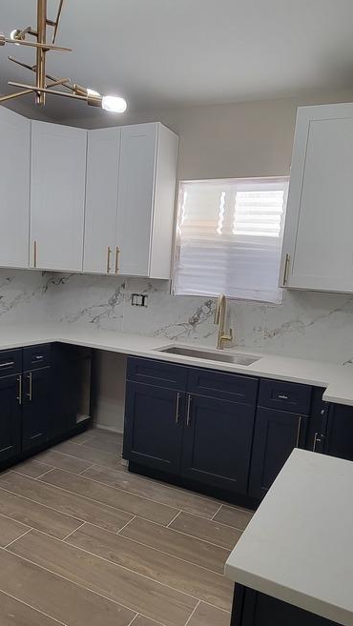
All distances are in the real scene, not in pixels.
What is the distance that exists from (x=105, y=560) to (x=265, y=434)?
112 centimetres

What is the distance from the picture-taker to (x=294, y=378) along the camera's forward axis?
235 cm

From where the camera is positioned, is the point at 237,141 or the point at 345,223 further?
the point at 237,141

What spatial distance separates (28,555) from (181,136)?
9.73 ft

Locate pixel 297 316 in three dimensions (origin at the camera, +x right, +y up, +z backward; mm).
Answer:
(847, -42, -2934)

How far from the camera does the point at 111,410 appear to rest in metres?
3.73

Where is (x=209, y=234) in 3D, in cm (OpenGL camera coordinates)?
(25, 58, -327)

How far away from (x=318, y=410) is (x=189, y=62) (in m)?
2.17

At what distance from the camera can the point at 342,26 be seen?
214 cm

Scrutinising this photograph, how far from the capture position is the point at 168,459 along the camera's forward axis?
2.78 metres

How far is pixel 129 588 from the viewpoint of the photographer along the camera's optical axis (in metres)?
1.83

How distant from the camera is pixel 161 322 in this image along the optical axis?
11.3ft

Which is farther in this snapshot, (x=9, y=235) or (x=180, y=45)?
(x=9, y=235)

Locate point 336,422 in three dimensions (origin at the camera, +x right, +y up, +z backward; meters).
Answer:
(0.80, -0.56, -2.04)

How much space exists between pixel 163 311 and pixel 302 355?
1159mm

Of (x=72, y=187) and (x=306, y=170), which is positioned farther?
(x=72, y=187)

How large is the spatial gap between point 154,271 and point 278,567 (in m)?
2.56

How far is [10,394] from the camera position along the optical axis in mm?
2810

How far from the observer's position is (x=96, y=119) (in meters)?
3.68

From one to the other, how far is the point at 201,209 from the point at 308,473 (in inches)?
97.3

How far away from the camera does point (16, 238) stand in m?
3.15
